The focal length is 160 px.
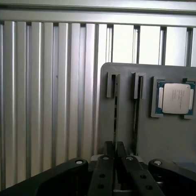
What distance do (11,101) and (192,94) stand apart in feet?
0.869

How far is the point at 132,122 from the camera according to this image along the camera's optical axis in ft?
0.770

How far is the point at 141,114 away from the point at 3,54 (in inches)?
8.83

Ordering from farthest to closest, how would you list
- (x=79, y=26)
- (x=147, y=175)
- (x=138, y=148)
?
(x=79, y=26)
(x=138, y=148)
(x=147, y=175)

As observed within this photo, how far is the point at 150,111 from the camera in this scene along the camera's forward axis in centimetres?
23.3

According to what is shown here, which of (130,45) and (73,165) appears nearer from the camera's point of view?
(73,165)

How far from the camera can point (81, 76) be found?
24.4 centimetres

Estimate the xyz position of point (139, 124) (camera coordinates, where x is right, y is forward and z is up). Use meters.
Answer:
(0.062, 0.235, -0.039)

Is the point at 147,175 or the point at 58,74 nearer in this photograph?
the point at 147,175

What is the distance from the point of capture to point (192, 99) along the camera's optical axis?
0.221 m

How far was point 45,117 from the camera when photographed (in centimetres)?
24.5

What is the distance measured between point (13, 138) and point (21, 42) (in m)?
0.146

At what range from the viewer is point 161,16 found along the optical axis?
0.776ft

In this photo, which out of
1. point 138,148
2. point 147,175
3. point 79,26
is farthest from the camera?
point 79,26

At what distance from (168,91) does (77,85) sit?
5.16 inches

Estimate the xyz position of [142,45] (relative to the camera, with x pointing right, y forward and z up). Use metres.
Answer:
(0.067, 0.238, 0.077)

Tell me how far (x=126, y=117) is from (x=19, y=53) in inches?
7.33

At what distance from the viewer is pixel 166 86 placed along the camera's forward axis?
8.59 inches

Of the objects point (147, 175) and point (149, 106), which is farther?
point (149, 106)

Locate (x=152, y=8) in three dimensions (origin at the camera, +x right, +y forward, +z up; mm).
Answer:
(80, 234, 132)

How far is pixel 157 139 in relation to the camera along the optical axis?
0.236 m

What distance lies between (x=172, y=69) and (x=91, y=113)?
135 mm

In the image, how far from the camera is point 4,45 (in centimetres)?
24.2
